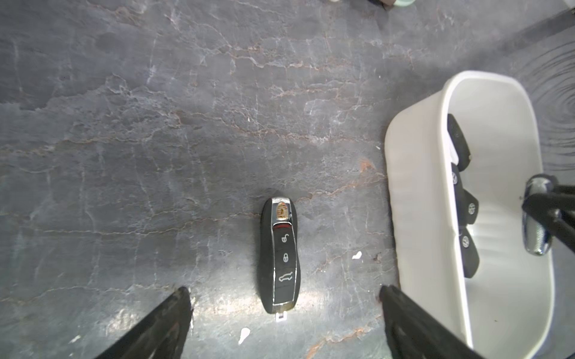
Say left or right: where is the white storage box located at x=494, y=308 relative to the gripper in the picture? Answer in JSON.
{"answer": "right"}
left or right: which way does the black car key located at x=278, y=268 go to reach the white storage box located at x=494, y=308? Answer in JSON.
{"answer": "right"}
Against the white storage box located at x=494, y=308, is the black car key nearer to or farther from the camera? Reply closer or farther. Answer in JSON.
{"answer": "closer"}
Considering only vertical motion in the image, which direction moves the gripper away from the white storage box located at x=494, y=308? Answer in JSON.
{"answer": "up"}
